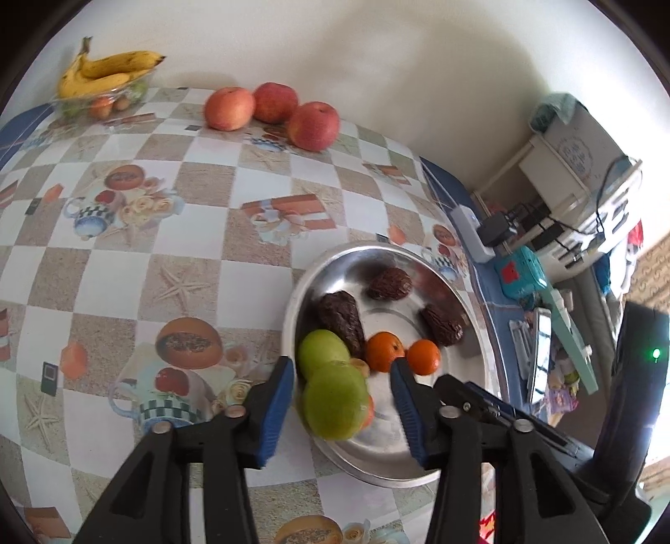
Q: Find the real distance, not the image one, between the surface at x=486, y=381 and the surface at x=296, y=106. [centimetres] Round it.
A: About 46 centimetres
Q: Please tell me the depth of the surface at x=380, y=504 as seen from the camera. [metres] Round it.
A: About 0.16 metres
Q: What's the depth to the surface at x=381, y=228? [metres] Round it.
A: About 0.31 metres
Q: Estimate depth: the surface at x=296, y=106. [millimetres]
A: About 318 millimetres
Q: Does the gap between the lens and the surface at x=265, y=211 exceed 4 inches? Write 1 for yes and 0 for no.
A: 1
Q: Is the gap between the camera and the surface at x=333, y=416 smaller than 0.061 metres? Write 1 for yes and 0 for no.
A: 0
